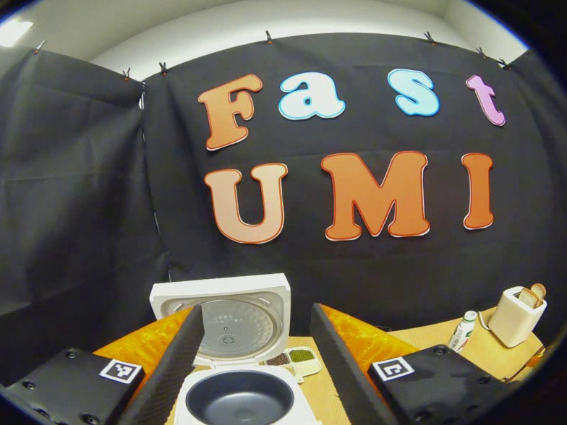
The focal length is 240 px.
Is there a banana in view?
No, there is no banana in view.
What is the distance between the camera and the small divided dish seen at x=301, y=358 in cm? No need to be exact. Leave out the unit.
56
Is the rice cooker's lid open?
Yes, it's open.
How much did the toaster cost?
The photo doesn't show the toaster's price, so I can't tell.
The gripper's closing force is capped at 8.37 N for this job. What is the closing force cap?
8.37 N
